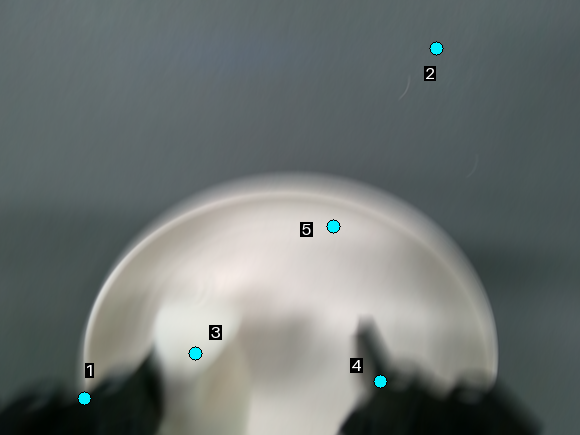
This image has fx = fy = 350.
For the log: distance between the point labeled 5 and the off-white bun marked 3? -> Roughly 84 mm.
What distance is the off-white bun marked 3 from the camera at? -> Roughly 138 mm.
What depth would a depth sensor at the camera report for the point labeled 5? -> Roughly 173 mm.
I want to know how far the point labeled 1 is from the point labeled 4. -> Roughly 93 mm.
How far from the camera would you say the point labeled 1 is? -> Roughly 110 mm.
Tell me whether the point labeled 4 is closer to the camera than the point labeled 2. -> Yes.
